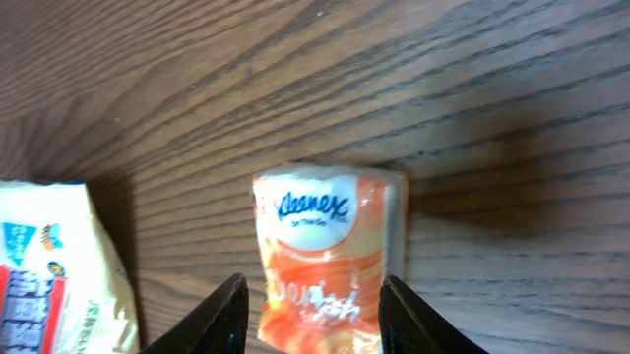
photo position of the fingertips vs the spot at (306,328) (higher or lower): higher
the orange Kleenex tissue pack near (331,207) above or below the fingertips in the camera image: above
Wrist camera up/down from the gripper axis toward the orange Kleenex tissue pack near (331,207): up
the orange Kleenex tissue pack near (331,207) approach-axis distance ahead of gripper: 0.7 inches
